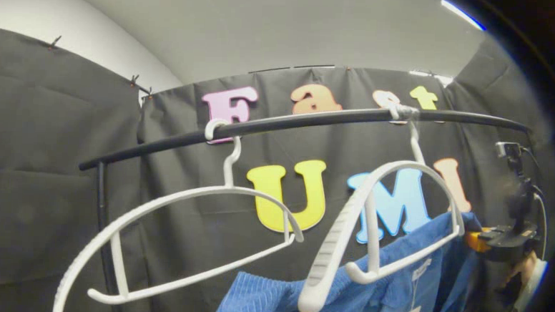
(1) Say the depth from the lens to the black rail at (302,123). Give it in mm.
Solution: About 273 mm.
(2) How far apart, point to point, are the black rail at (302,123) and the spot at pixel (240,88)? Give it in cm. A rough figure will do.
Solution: About 105 cm.
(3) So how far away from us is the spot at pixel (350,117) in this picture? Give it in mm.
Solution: About 270 mm.
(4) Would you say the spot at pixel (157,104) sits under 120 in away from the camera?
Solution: Yep.
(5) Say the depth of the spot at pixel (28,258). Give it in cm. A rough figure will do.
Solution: About 30 cm.
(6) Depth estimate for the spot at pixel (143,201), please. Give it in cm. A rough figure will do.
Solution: About 95 cm.
